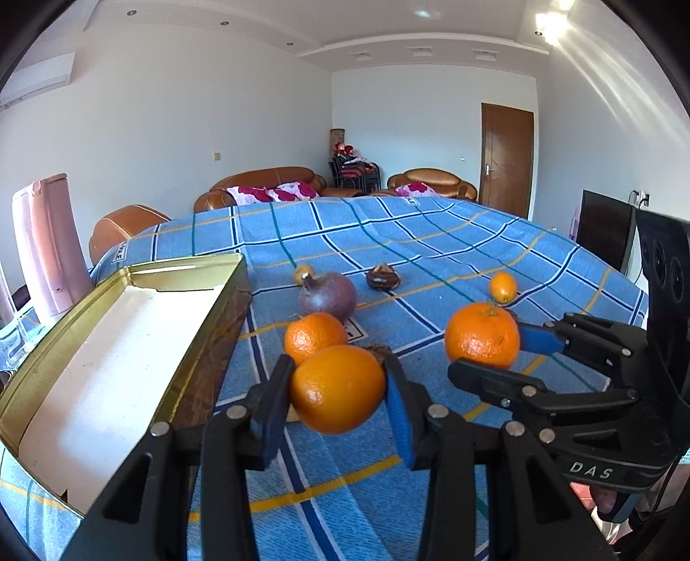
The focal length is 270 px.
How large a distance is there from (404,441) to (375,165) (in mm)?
4595

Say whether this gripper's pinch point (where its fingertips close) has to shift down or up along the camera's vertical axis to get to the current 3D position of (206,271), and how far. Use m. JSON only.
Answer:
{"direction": "up", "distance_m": 0.063}

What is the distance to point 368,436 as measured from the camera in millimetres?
141

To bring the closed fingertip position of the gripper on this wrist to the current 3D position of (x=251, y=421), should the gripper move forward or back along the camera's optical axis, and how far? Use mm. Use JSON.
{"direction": "back", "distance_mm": 57}

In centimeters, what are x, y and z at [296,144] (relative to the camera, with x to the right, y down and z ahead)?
(-60.9, -224.5, 345.1)

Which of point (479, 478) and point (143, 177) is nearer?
point (479, 478)

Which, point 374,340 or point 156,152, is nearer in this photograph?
point 374,340

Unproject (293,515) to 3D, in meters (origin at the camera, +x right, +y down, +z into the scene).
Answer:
(-0.022, 0.110, 0.096)

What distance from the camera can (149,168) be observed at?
5.908 ft

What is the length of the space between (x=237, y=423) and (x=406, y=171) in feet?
13.71

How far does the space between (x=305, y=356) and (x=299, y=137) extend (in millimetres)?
4129

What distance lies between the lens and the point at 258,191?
7.951 ft

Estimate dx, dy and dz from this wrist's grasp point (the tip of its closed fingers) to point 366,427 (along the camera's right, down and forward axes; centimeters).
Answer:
(1.8, 4.6, 1.6)

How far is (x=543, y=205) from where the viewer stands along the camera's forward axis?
9.985 ft

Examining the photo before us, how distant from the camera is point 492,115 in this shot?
286.2 centimetres

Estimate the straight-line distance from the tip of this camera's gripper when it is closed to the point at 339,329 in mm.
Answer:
54

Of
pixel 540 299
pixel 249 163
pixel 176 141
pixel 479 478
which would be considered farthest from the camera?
pixel 249 163

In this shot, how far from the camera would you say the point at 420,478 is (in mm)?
111

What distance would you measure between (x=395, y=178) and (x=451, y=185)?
857 mm

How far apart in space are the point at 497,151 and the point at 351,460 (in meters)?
4.57

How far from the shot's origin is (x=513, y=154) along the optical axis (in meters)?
3.01

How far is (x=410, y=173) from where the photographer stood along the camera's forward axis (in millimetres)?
3552

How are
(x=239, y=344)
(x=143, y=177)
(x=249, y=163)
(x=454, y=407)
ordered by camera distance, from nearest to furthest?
(x=454, y=407)
(x=239, y=344)
(x=143, y=177)
(x=249, y=163)

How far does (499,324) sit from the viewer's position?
12.3 cm

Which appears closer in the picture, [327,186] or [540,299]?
[540,299]

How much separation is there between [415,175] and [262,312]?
3.92m

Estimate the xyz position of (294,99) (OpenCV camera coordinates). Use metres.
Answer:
(-0.640, -2.915, 3.102)
